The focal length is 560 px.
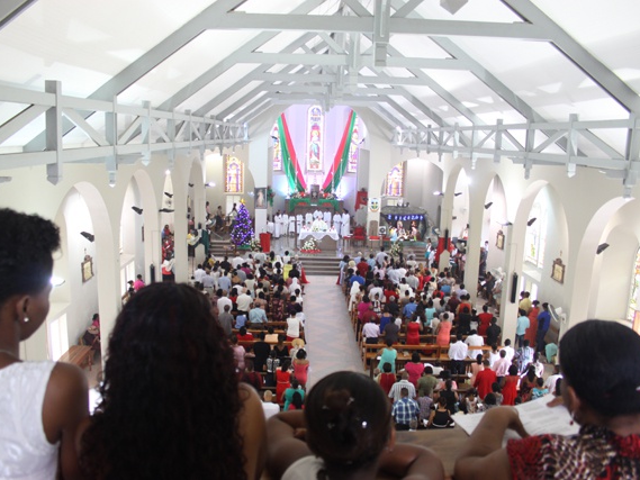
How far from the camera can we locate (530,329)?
1232 centimetres

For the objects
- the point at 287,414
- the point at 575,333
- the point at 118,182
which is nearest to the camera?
the point at 575,333

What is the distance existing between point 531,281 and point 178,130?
10446mm

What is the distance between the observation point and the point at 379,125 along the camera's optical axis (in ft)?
69.8

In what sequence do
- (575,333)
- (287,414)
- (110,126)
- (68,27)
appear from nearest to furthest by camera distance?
1. (575,333)
2. (287,414)
3. (68,27)
4. (110,126)

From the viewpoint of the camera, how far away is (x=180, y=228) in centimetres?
1526

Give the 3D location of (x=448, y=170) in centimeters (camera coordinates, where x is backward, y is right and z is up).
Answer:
(-1977, 454, 247)

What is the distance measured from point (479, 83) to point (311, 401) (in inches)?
345

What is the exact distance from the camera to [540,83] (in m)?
7.51

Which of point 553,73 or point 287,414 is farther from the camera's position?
point 553,73

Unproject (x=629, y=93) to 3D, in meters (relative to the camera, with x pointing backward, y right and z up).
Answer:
(-6.16, 3.40, 1.61)

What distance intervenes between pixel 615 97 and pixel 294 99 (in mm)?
13188

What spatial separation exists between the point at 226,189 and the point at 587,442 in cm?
2430

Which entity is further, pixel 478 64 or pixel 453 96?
pixel 453 96

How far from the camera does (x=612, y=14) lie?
516cm

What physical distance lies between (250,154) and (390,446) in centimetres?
2057

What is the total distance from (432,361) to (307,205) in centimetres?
1525

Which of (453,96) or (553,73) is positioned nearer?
(553,73)

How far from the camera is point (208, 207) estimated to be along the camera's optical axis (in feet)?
80.6

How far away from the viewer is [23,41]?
4.27 metres

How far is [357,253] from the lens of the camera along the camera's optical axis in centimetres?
2015

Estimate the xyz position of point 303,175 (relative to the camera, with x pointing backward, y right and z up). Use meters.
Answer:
(-26.18, -0.80, 3.02)

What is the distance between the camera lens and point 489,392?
7714 millimetres
